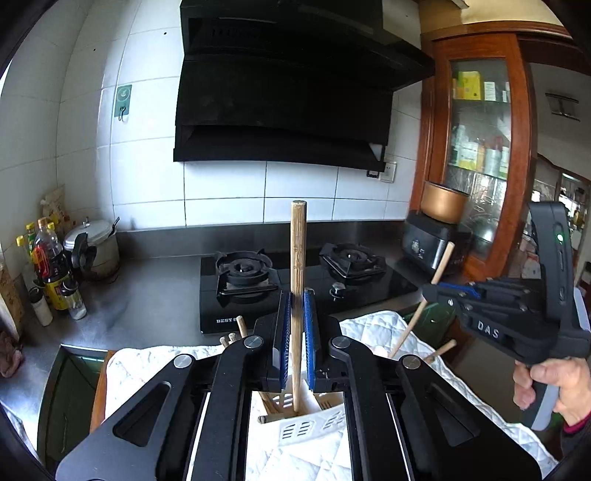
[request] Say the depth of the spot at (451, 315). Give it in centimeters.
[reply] I'd say 85 centimeters.
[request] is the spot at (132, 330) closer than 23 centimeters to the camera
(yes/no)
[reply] No
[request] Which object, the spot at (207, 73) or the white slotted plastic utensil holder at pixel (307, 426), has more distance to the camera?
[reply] Farther: the spot at (207, 73)
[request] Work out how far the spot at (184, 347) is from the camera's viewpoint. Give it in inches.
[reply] The camera is 16 inches from the spot at (184, 347).
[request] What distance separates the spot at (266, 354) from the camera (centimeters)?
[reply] 8 centimeters from the camera.
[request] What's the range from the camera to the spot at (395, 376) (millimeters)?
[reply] It's 67 millimeters away.
